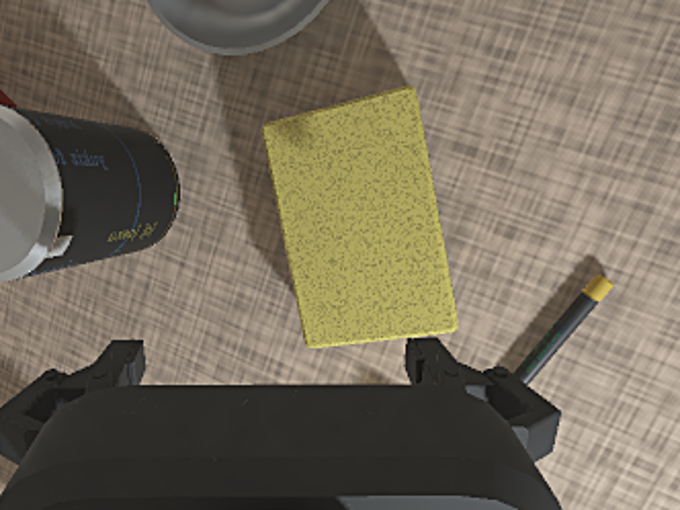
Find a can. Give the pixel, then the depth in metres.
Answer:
[41, 191], 0.191 metres

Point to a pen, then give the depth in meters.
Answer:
(564,328), 0.265 meters

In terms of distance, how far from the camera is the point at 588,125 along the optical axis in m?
0.260

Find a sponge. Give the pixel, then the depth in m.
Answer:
(361, 222), 0.246 m

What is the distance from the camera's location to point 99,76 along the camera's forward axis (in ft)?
0.977

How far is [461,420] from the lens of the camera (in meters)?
0.115

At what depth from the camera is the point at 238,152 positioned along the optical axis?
0.949 feet

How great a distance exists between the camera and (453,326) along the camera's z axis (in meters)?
0.245

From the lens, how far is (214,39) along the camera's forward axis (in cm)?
26.4

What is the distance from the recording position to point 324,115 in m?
0.242
